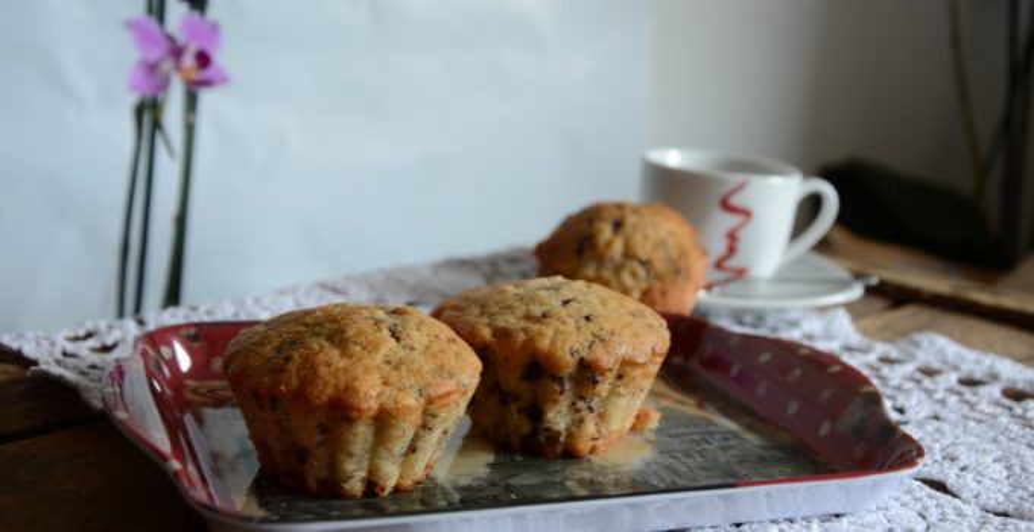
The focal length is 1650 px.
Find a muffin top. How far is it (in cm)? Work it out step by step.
Position in the image: (353, 359)
Endpoints: (228, 353), (478, 365)
Size in pixels = sqrt((478 - 228)**2 + (365 - 353)**2) = 250 px
Physical size ~ 8.0 cm
Depth = focal length * physical size / size in pixels = 1650 * 8.0 / 250 = 52.8 cm
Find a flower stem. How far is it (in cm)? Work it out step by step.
Position in the image: (183, 202)
Endpoints: (171, 306), (192, 90)
Size in pixels = sqrt((192 - 171)**2 + (306 - 90)**2) = 217 px
Physical size ~ 11.1 cm
Depth = focal length * physical size / size in pixels = 1650 * 11.1 / 217 = 84.4 cm
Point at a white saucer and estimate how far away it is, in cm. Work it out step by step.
Position in the image: (788, 288)
Endpoints: (697, 300), (861, 281)
Size in pixels = sqrt((861 - 697)**2 + (300 - 281)**2) = 165 px
Physical size ~ 7.9 cm
Depth = focal length * physical size / size in pixels = 1650 * 7.9 / 165 = 79.0 cm
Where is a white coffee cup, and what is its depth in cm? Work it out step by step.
Position in the image: (739, 207)
Endpoints: (643, 169), (820, 237)
Size in pixels = sqrt((820 - 643)**2 + (237 - 169)**2) = 190 px
Physical size ~ 9.0 cm
Depth = focal length * physical size / size in pixels = 1650 * 9.0 / 190 = 78.2 cm
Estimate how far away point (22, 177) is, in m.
0.763
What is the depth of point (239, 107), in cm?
85.1
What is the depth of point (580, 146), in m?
1.087
